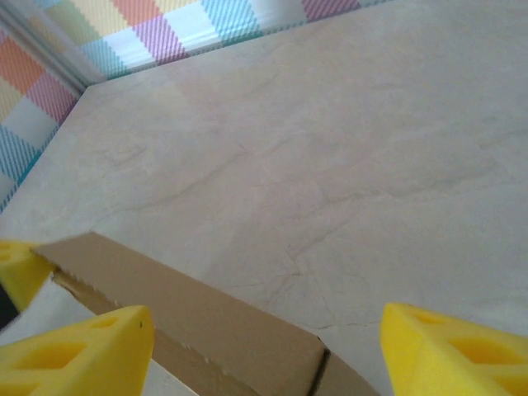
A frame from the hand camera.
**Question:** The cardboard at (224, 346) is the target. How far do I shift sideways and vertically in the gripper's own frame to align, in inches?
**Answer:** Left by 0.6 inches, down by 1.6 inches

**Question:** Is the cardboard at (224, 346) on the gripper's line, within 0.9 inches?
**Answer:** No

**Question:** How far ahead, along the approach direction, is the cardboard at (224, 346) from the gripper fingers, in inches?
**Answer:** About 0.9 inches

